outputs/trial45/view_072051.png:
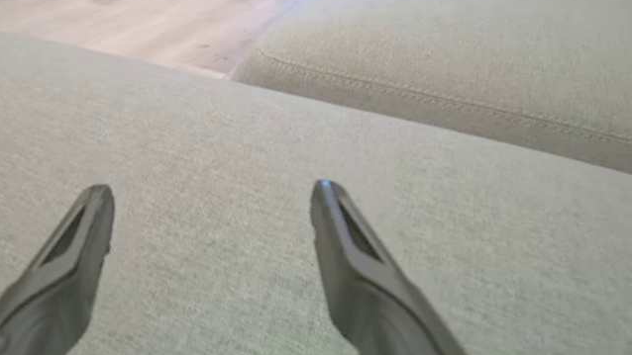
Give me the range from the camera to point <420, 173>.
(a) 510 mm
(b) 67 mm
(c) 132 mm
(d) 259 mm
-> d
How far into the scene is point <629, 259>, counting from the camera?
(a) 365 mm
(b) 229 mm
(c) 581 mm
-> b
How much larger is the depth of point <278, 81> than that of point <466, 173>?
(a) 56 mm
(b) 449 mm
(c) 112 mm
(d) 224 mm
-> d
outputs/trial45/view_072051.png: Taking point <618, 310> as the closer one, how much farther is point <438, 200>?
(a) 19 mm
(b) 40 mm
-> b
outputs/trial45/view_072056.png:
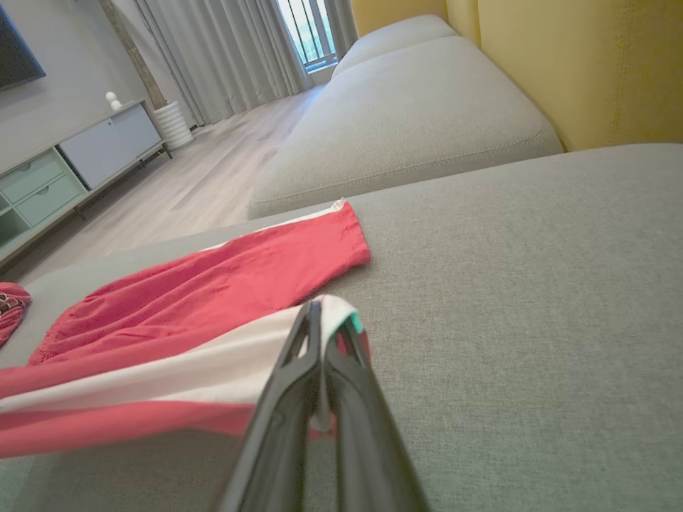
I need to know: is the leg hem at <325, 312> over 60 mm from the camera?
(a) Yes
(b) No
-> a
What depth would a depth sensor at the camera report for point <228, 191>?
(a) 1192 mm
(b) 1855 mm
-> b
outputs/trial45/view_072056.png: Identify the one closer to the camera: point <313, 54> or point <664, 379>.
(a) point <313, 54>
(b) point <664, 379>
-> b
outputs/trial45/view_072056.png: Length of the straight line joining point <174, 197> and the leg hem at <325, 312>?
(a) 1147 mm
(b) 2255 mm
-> b
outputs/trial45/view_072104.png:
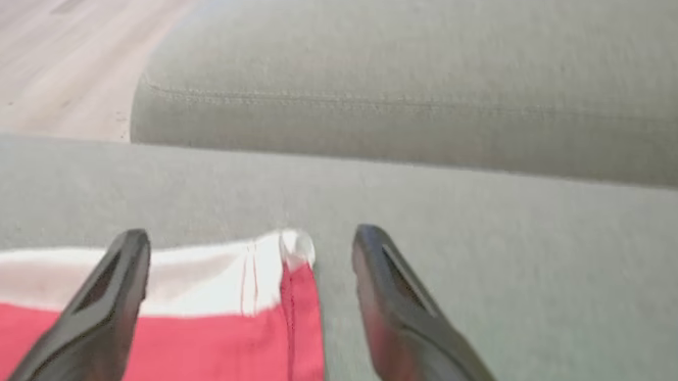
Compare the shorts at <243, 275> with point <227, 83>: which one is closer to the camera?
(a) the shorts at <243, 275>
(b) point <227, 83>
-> a
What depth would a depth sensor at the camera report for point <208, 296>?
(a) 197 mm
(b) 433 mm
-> a
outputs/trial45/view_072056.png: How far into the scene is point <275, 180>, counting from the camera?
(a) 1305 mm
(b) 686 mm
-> b
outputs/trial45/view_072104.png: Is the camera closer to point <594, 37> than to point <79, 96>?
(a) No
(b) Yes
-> b
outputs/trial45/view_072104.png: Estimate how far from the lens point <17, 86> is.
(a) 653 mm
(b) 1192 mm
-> b
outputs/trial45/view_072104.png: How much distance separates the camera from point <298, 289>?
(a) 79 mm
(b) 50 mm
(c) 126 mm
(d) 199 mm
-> d
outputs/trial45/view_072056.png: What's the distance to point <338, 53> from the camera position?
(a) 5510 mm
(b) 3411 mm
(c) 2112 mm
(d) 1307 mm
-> b
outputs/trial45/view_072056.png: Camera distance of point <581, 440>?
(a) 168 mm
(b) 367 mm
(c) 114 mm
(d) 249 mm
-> a
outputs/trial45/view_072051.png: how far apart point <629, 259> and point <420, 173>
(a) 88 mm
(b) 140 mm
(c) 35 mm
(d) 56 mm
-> a
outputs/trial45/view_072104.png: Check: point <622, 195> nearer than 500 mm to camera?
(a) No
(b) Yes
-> b
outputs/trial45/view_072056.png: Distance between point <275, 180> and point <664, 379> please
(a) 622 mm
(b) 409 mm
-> a
